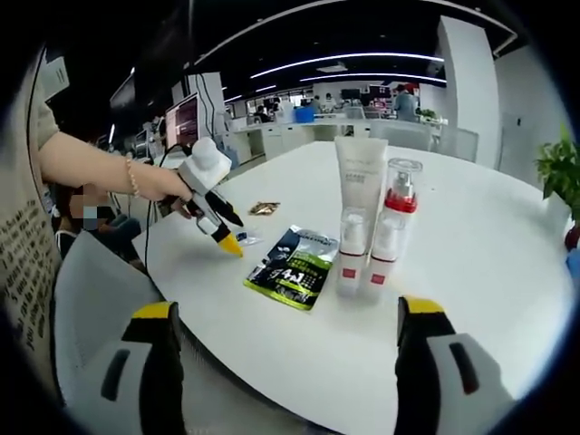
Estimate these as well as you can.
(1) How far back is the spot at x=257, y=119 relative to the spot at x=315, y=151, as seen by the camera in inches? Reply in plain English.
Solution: The distance from the camera to the spot at x=257, y=119 exceeds that to the spot at x=315, y=151 by 111.2 in.
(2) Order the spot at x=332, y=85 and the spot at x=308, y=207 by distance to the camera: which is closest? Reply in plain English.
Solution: Looking at the spot at x=332, y=85 and the spot at x=308, y=207, the camera sits closer to the spot at x=308, y=207.
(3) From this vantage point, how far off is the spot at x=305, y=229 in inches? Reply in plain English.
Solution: The z-distance from the camera to the spot at x=305, y=229 is 14.7 in.
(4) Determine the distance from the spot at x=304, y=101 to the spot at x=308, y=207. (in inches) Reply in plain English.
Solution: The real-world distance between the spot at x=304, y=101 and the spot at x=308, y=207 is approximately 227.8 in.
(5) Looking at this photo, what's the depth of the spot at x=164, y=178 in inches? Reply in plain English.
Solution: The camera is separated from the spot at x=164, y=178 by 9.5 in.
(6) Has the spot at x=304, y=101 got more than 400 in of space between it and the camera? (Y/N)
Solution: N
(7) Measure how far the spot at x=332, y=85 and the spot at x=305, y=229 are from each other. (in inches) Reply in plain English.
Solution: Taking depth into account, the spot at x=332, y=85 and the spot at x=305, y=229 are 232.5 in apart.
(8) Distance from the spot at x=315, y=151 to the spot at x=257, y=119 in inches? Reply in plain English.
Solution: Going straight from the spot at x=257, y=119 to the spot at x=315, y=151 covers 136.0 in.
